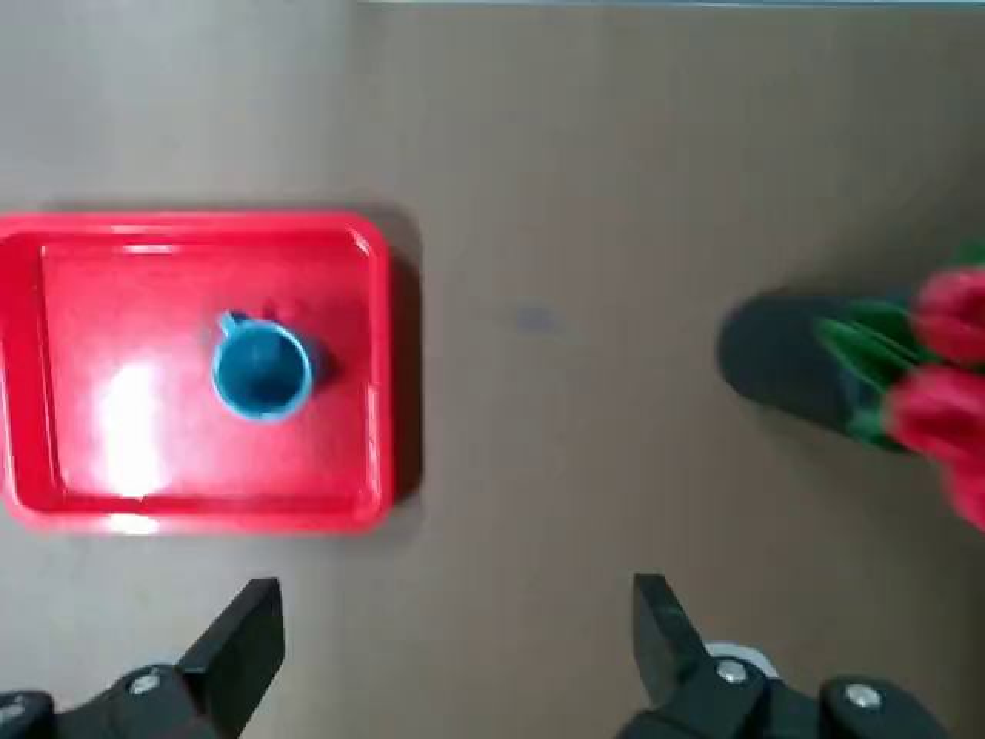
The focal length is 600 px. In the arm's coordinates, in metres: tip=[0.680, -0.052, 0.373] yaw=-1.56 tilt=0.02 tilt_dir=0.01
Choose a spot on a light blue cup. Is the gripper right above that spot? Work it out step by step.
Light blue cup: at (262, 373)
Where the gripper would land: (486, 394)
Gap right in the picture ≈ -0.190 m
Gap up in the picture ≈ 0.022 m
Picture right, in the arm's axes = (cos(yaw), sin(yaw)) = (cos(-1.56), sin(-1.56)) = (0.011, -1.000)
Picture up, in the arm's axes = (-sin(yaw), cos(yaw)) = (1.000, 0.011)
Move = gap right × picture right + gap up × picture up = -0.190 × (0.011, -1.000) + 0.022 × (1.000, 0.011) = (0.020, 0.190) m
Target = tip + move = (0.680, -0.052) + (0.020, 0.190) = (0.700, 0.138) m
Length of the move = √(0.020² + 0.190²) = 0.191 m
Lined up (within 0.02 m)? 0.191 ≥ 0.02, so no
